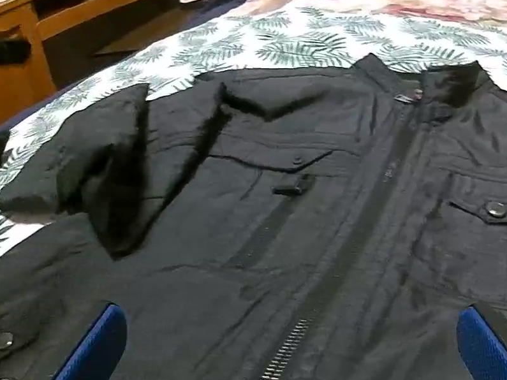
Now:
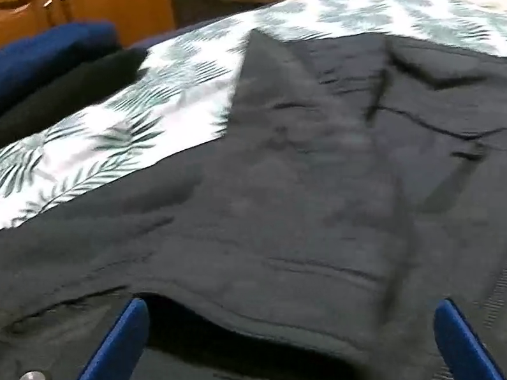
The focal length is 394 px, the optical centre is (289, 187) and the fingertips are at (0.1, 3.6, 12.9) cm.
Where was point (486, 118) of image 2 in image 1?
[319, 142]
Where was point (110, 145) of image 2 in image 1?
out of view
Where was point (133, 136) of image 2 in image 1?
out of view
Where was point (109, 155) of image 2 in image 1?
out of view
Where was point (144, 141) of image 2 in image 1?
out of view
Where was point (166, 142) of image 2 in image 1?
[14, 234]
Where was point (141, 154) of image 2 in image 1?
out of view
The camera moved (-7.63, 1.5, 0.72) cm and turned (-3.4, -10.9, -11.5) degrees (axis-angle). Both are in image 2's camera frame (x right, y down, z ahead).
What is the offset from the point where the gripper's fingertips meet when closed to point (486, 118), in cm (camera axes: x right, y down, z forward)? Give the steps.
Match in image 1: (319, 142)
Lens distortion: too large to triangulate
Depth ≈ 31.1 cm
Right of the camera ≈ 17.4 cm
Down from the camera ≈ -6.1 cm
Offset = (right, down, depth) - fingertips = (17.4, -6.1, 31.1) - (0.1, 3.6, 12.9) = (17.3, -9.7, 18.2) cm
Between the fingers? no
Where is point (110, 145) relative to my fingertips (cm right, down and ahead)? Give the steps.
Match in image 1: out of view, so can't triangulate
Depth ≈ 32.3 cm
Right of the camera ≈ -15.8 cm
Down from the camera ≈ -3.8 cm
Offset = (right, down, depth) - fingertips = (-15.8, -3.8, 32.3) - (0.1, 3.6, 12.9) = (-15.9, -7.4, 19.4) cm
Between the fingers? no
